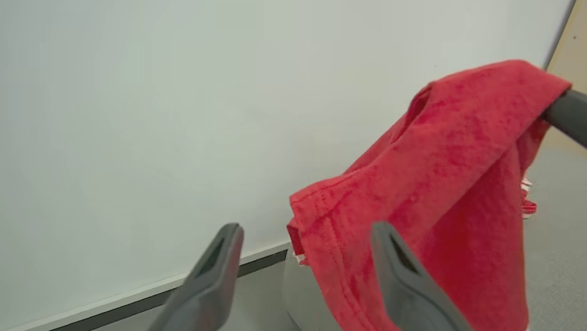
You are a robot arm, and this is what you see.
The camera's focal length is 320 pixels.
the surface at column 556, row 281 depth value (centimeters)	40.1
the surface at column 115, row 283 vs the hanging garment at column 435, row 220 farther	surface at column 115, row 283
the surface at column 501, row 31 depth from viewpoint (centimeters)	110.0
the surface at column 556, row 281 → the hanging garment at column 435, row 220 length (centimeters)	40.3
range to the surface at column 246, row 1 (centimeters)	59.0
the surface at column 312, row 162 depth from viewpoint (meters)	0.837
